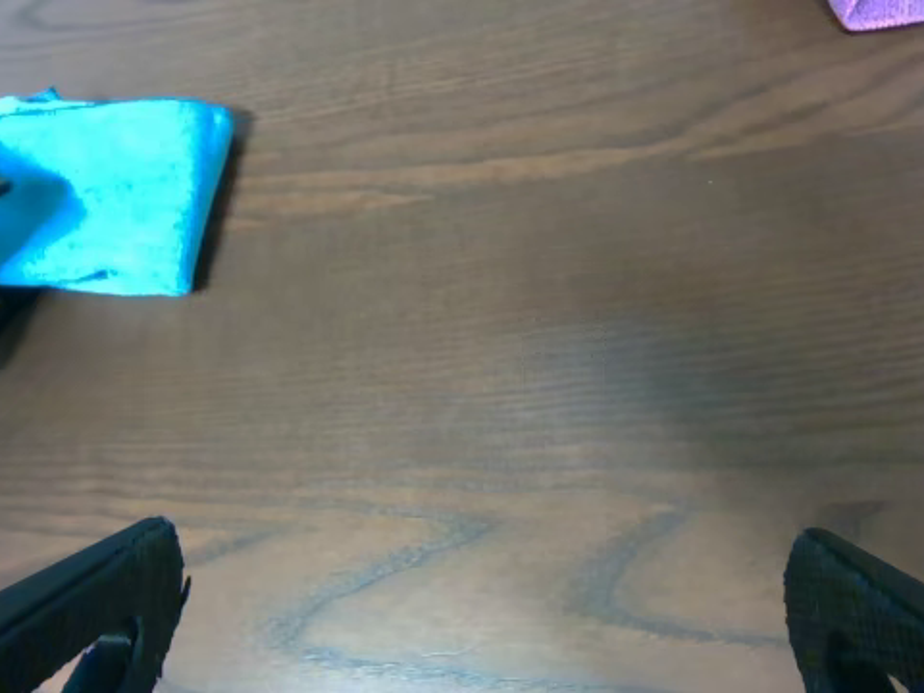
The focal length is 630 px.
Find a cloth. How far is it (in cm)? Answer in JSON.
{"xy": [112, 164], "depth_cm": 36.6}
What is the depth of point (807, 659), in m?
0.088
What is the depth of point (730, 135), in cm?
32.7
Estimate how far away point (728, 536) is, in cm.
25.7
